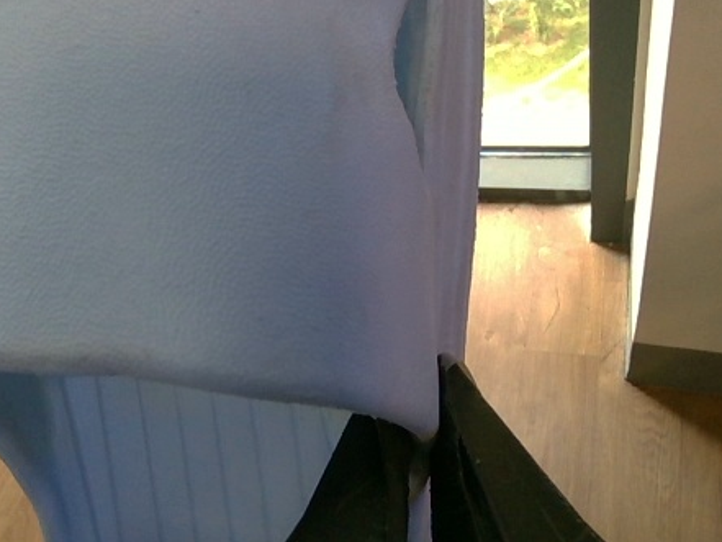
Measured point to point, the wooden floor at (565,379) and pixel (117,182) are 35 inches apart.
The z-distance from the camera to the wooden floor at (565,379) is 35 inches.
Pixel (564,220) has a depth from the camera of 43 inches.
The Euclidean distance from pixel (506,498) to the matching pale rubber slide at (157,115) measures 2 inches.
